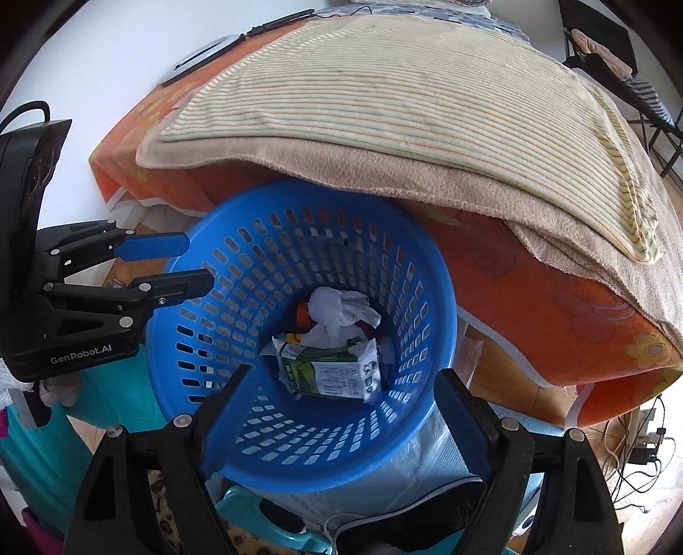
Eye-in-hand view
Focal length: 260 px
I'd like the distance from the camera to the orange sheet at column 533, row 273. No need to be exact.
154 mm

For this image, determine the depth of the surface at column 425, row 166. No need to be exact.
135 mm

Find the depth of the surface at column 454, row 240. No need to be exact.
177 mm

Does the blue perforated basket at column 444, row 308 lie beyond 300 mm of the camera?
no

From this vantage point, how far off is the surface at column 126, row 271? No need to be exact.
575 mm

Please verify whether the lens is less than 200 mm from the surface at column 448, row 344.
yes

